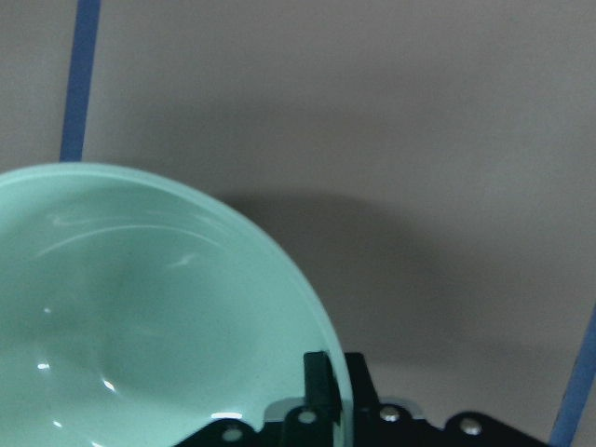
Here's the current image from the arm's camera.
nearer item, the spot at pixel x=25, y=199 vs the spot at pixel x=291, y=98	spot at pixel x=25, y=199
the spot at pixel x=530, y=249 z distance from camera (cm)	18.9
lens-to-spot at pixel x=453, y=107 distance (cm)	17.9
the spot at pixel x=557, y=404 range from camera (cm)	20.0
the spot at pixel x=514, y=154 camera distance (cm)	18.2
camera-to-spot at pixel x=233, y=414 distance (cm)	18.3
the spot at pixel x=25, y=199 distance from the spot at pixel x=233, y=414 (cm)	11.6
